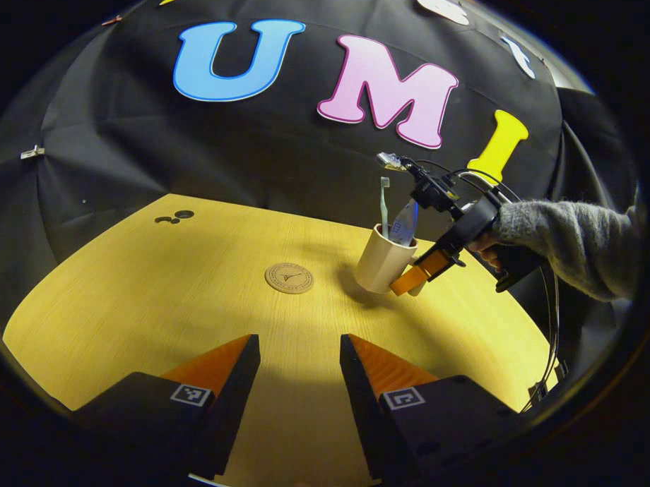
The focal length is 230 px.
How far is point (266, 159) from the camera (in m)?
0.578
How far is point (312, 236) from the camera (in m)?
0.597
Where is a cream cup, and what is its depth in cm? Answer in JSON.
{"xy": [382, 260], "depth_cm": 34.0}
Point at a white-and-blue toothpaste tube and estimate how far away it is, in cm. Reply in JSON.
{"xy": [404, 224], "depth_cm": 33.1}
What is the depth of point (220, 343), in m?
0.248
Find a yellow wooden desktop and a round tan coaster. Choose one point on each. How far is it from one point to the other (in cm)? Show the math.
Yellow wooden desktop: pixel (149, 296), depth ≈ 28.2 cm
Round tan coaster: pixel (290, 278), depth ≈ 41.0 cm
Difference in the image plane ≈ 21.7 cm
Depth difference = 41.0 - 28.2 = 12.8 cm
Straight-line distance = √(difference in the image plane² + depth difference²) = √(21.7² + 12.8²) = 25.2 cm
